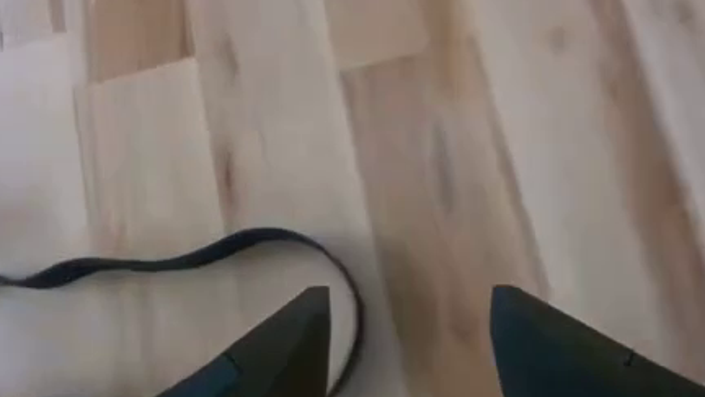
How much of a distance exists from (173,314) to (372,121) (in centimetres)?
8.3

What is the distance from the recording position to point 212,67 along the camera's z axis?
17.2 centimetres

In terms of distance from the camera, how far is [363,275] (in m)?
0.152

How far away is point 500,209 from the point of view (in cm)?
15.0

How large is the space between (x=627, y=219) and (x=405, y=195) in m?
0.062

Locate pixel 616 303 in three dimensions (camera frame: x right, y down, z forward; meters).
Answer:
(0.072, 0.029, 0.141)

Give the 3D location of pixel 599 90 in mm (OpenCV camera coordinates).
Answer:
(72, -31, 153)

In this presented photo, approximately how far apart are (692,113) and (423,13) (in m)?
0.084

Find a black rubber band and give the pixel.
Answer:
[88, 306]

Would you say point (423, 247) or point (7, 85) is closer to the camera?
point (423, 247)

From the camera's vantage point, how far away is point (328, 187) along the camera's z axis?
0.522ft

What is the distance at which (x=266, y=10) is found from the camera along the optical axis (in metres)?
0.173

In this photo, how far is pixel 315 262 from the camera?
0.509ft

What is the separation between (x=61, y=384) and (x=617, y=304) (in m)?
0.164

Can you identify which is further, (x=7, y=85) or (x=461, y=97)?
(x=7, y=85)

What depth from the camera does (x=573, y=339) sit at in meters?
0.078

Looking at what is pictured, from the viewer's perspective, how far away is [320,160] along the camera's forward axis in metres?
0.161
